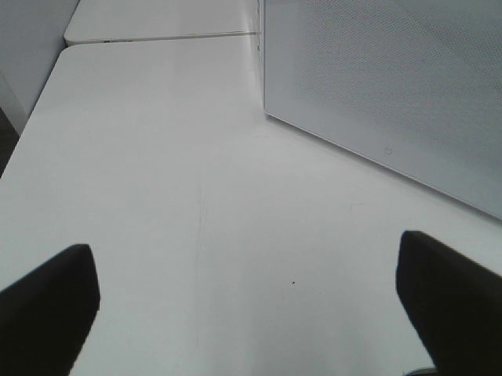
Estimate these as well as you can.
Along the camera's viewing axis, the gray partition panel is 32.5 centimetres out.
